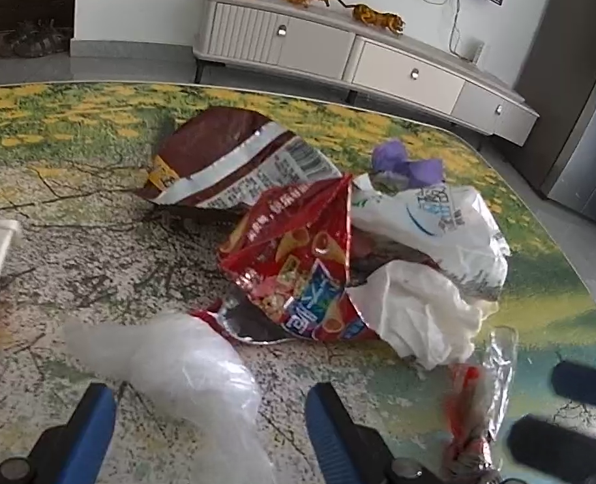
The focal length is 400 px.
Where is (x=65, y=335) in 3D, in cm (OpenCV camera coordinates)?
(-9.5, 3.8, 14.2)

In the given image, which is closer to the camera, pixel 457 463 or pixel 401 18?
pixel 457 463

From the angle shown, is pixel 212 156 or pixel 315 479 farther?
pixel 212 156

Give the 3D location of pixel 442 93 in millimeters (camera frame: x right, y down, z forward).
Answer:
(726, -720, 1772)

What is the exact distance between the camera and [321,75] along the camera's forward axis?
5.362 ft

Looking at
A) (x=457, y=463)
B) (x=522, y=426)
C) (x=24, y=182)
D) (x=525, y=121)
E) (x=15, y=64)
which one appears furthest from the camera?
(x=525, y=121)

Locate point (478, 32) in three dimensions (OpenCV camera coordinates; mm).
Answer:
(1057, -1157, 1845)

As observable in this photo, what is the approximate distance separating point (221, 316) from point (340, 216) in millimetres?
61

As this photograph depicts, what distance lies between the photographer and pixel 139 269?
0.181 m

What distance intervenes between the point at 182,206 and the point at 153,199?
0.052ft

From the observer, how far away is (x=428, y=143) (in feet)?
1.423

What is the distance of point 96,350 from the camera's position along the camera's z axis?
0.141 meters

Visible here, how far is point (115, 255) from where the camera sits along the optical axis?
0.598 ft

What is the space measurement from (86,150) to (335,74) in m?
1.581

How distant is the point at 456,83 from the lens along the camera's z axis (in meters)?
1.743

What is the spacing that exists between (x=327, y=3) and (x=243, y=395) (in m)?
1.875

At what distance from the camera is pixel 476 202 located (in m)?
0.228

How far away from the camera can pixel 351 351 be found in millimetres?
184

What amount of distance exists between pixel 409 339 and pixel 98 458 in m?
0.139

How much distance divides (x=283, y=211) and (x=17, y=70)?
188.5cm

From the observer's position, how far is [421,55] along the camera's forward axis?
1635mm

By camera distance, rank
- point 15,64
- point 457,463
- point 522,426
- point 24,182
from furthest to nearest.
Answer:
point 15,64, point 24,182, point 457,463, point 522,426

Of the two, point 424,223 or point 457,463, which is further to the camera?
point 424,223
